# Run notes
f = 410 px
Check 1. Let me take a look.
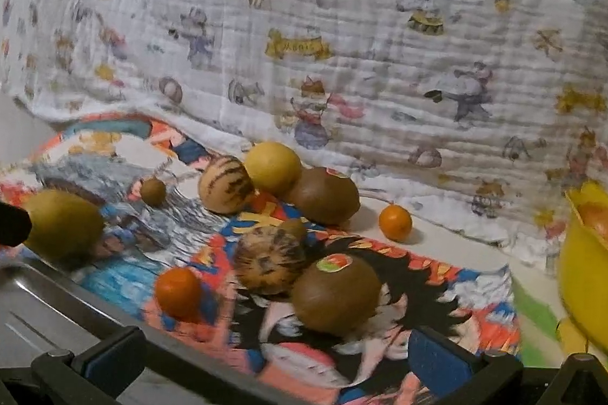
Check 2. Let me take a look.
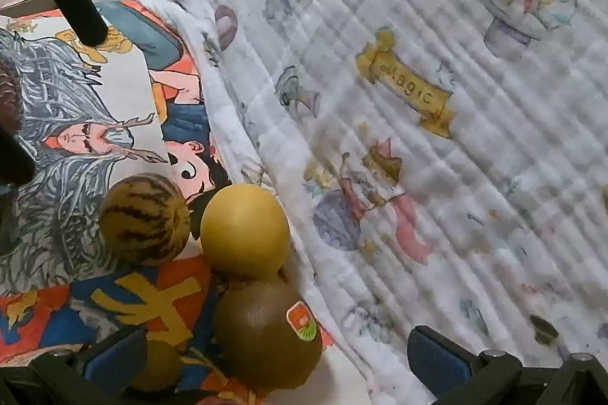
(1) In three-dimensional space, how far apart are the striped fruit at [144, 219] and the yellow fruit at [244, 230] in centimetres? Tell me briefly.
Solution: approx 6.1 centimetres
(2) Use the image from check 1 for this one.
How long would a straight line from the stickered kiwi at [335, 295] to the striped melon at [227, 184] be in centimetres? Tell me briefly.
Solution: Just about 15.3 centimetres.
